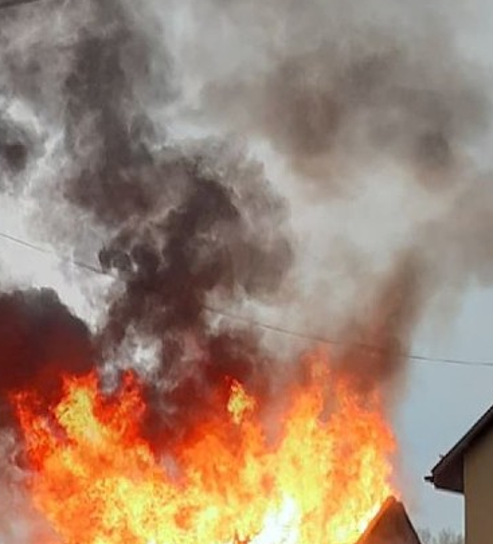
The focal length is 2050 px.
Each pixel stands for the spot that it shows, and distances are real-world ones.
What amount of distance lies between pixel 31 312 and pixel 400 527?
907cm

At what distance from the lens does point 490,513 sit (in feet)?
95.4

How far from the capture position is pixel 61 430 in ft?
138

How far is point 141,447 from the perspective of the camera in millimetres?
41517

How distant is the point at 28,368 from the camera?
1699 inches

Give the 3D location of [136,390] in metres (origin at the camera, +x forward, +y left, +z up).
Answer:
(42.65, 2.30, -2.46)

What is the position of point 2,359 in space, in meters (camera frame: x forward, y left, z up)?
(43.29, 5.18, -1.85)

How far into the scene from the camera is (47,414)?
1673 inches

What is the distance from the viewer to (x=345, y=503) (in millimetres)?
40058

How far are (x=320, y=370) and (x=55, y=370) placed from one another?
5.63m

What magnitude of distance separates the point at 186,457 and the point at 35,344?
443cm

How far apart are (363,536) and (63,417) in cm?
686

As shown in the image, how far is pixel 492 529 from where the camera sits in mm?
29027

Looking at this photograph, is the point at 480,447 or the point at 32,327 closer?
the point at 480,447

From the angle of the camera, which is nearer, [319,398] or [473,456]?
[473,456]

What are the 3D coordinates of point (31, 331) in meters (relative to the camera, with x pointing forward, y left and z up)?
(43.47, 4.57, -1.26)

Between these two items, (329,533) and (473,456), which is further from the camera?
(329,533)

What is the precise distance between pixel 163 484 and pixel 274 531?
2.49 meters

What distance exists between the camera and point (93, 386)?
42.6 meters

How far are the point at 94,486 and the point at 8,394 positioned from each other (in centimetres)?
325

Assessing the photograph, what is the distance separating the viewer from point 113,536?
133 feet
